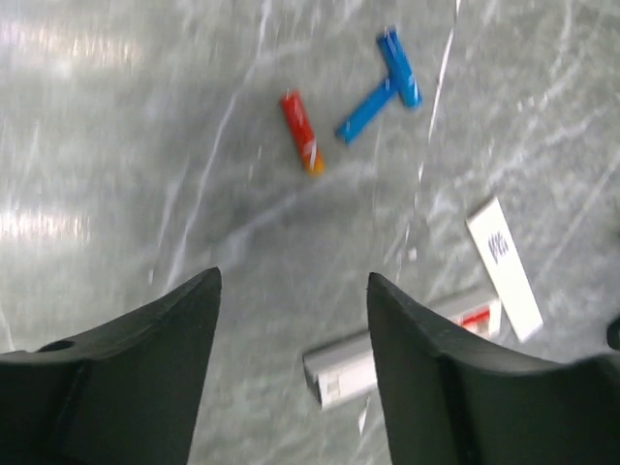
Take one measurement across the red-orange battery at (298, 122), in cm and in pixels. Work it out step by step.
True size ≈ 4.5 cm
Edges: (287, 91), (317, 175)
Size in the image = sqrt((317 - 287)^2 + (175 - 91)^2) = 89 px
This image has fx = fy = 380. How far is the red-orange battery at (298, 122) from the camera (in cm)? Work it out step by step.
Distance = focal length * true size / size in the image = 380 * 4.5 / 89 = 19.2 cm
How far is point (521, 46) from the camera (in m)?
0.235
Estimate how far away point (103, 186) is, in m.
0.174
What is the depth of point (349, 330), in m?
0.259
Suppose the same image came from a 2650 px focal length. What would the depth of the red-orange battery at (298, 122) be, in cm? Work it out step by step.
Distance = focal length * true size / size in the image = 2650 * 4.5 / 89 = 134.0 cm
